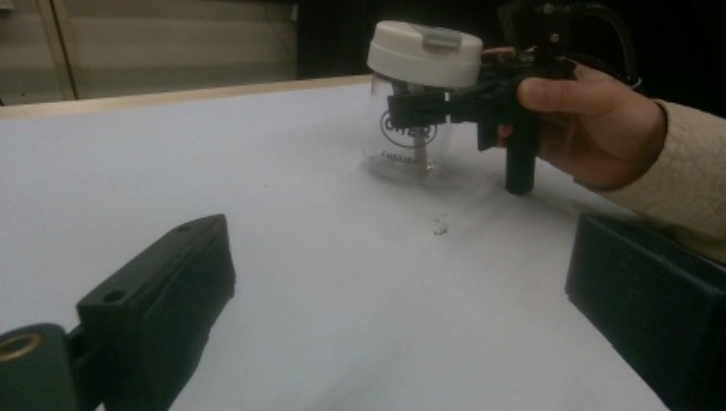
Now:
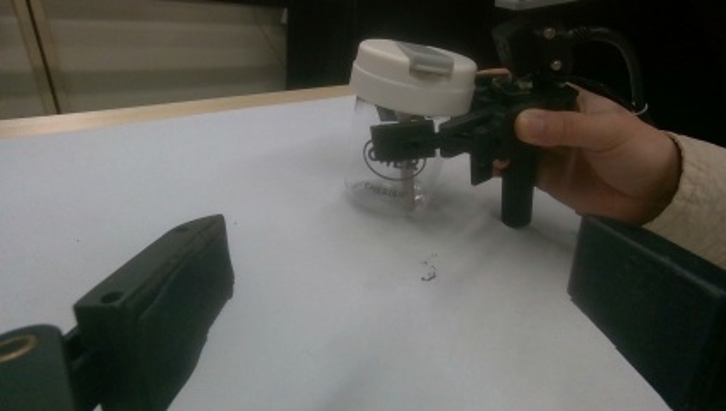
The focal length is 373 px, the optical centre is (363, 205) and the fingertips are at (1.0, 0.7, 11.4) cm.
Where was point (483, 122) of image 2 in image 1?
[489, 90]
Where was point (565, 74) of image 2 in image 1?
[564, 49]
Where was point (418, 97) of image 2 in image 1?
[430, 69]
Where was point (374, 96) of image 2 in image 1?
[390, 69]
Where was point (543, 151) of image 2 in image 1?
[544, 120]
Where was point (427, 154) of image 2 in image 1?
[438, 121]
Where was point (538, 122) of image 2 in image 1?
[538, 89]
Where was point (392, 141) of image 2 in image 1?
[407, 108]
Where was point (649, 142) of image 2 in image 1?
[639, 108]
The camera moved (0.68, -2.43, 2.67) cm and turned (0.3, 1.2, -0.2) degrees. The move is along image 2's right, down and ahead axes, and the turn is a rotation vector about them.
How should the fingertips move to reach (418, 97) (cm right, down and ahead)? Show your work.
Match in image 1: (430, 69)
Lens distortion: small
Corrected for the turn = (430, 69) rotated by (-0.3, -1.2, 0.2) degrees = (422, 72)
Parallax in y = 72 - 97 = -25 px
Pixels from centre = 72 - 205 = -133 px
Depth = (focal length × move down - pixels from centre × move ahead) / parallax = (373 × (-2.43) - (-133) × 2.67) / (-25) = (-906.39 - (-355.11)) / (-25) = -551.28 / (-25) = 22.1 cm
Right of the camera = (x - centre x) × depth / focal length = (418 - 363) × 22.1 / 373 = 3.3 cm
Down from the camera = (y - centre y) × depth / focal length = (97 - 205) × 22.1 / 373 = -6.4 cm
Offset = (right, down, depth) - fingertips = (3.3, -6.4, 22.1) - (1.0, 0.7, 11.4) = (2.3, -7.1, 10.7) cm
Between the fingers? no
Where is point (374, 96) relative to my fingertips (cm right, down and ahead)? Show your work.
Match in image 1: (390, 69)
Lens distortion: small
Corrected for the turn = (390, 69) rotated by (-0.3, -1.2, 0.2) degrees = (383, 71)
Parallax in y = 71 - 96 = -25 px
Pixels from centre = 71 - 205 = -134 px
Depth = (focal length × move down - pixels from centre × move ahead) / parallax = (373 × (-2.43) - (-134) × 2.67) / (-25) = (-906.39 - (-357.78)) / (-25) = -548.61 / (-25) = 21.9 cm
Right of the camera = (x - centre x) × depth / focal length = (374 - 363) × 21.9 / 373 = 0.6 cm
Down from the camera = (y - centre y) × depth / focal length = (96 - 205) × 21.9 / 373 = -6.4 cm
Offset = (right, down, depth) - fingertips = (0.6, -6.4, 21.9) - (1.0, 0.7, 11.4) = (-0.4, -7.1, 10.5) cm
Between the fingers? no
